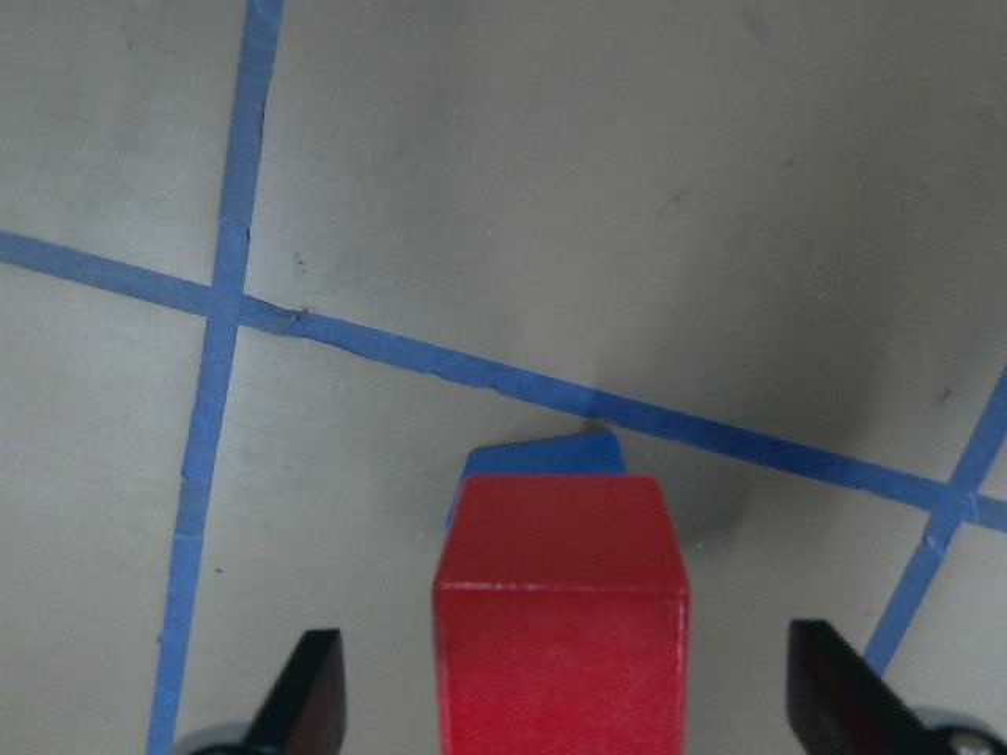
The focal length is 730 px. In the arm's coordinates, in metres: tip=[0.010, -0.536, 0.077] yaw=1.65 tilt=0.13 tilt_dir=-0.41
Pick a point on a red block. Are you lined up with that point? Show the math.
Red block: at (560, 589)
Where the gripper would land: (560, 640)
Error right in the picture ~ 0.001 m
Error up in the picture ~ 0.025 m
Picture right, in the arm's axes = (cos(yaw), sin(yaw)) = (cos(1.65), sin(1.65)) = (-0.079, 0.997)
Picture up, in the arm's axes = (-sin(yaw), cos(yaw)) = (-0.997, -0.079)
Move = error right * picture right + error up * picture up = 0.001 * (-0.079, 0.997) + 0.025 * (-0.997, -0.079) = (-0.025, -0.001) m
Target = tip + move = (0.010, -0.536) + (-0.025, -0.001) = (-0.015, -0.537) m
Distance to move = sqrt((-0.025)**2 + (-0.001)**2) = 0.025 m
Lined up (within 0.02 m)? 0.025 >= 0.02, so no
